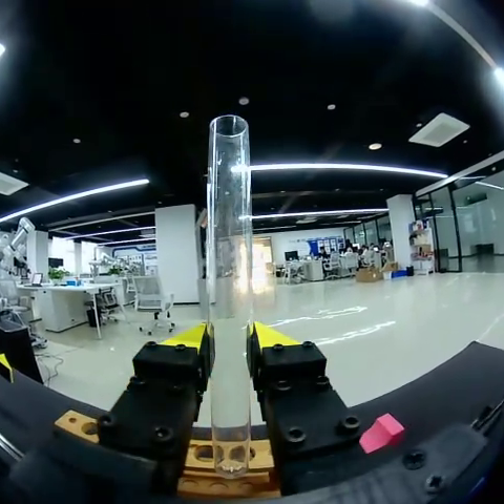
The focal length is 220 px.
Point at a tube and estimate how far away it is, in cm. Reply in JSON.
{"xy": [230, 204], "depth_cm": 10.5}
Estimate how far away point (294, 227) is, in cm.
561.6
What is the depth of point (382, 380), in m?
1.261
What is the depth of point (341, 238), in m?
5.689
